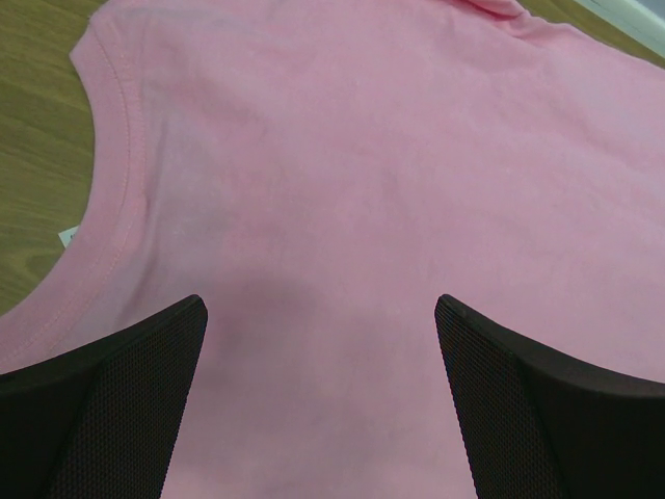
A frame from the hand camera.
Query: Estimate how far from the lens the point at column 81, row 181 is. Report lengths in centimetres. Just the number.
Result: 20.1
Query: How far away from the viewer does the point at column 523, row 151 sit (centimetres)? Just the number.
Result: 27.1
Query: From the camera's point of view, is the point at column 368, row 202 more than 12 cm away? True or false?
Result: True.
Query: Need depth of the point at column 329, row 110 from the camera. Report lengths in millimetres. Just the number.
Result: 240
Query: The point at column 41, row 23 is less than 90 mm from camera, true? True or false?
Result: False.
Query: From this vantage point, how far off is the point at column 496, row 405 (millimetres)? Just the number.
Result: 95
